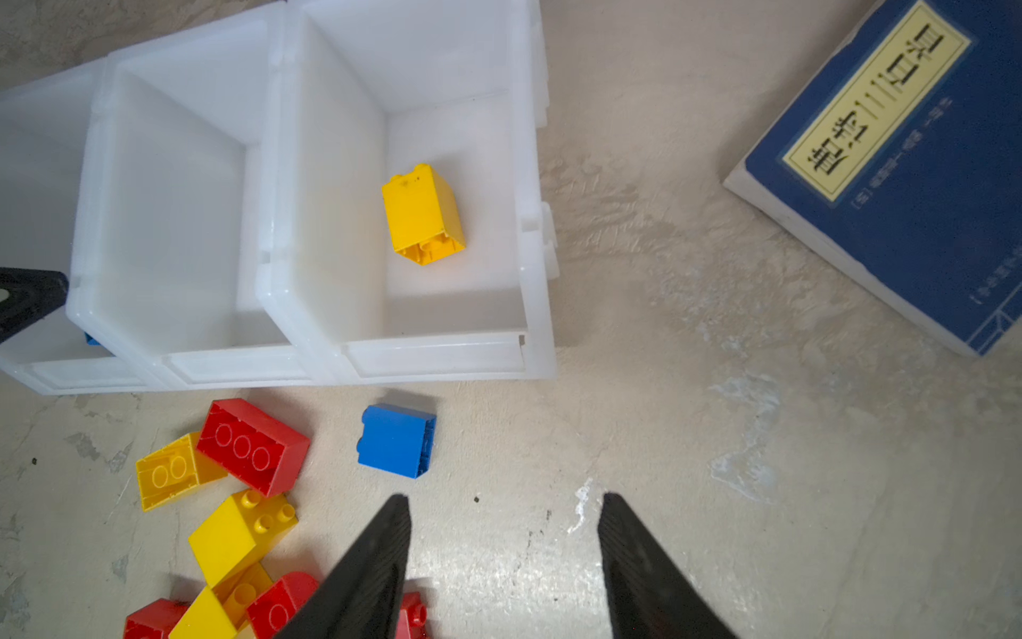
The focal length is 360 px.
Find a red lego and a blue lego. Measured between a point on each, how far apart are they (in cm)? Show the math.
Red lego: pixel (260, 449), depth ≈ 22.2 cm
Blue lego: pixel (395, 444), depth ≈ 20.8 cm
Difference in the image plane ≈ 8.8 cm
Depth difference = 22.2 − 20.8 = 1.4 cm
Total distance = √(difference in the image plane² + depth difference²) = √(8.8² + 1.4²) = 8.9 cm
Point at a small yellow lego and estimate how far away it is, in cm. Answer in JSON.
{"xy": [250, 522], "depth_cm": 20.8}
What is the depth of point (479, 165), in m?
0.227
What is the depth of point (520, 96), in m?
0.145
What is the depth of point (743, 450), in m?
0.181
